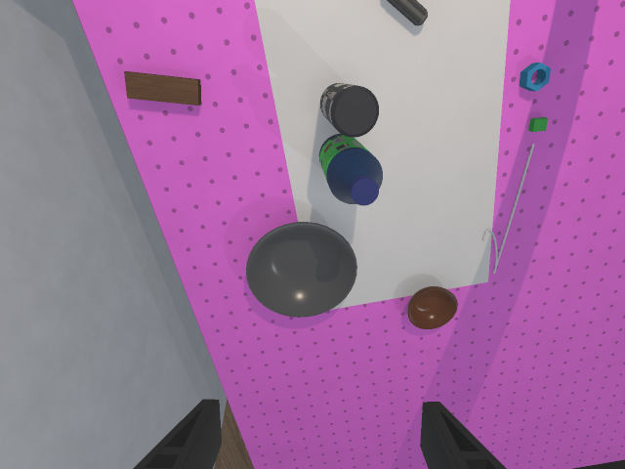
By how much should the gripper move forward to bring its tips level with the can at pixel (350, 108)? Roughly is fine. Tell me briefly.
27cm ahead.
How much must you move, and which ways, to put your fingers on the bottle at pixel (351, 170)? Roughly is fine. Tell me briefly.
The move is 3cm to the right, 9cm up and 28cm forward.
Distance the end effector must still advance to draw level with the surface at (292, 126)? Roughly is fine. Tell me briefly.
41cm forward.
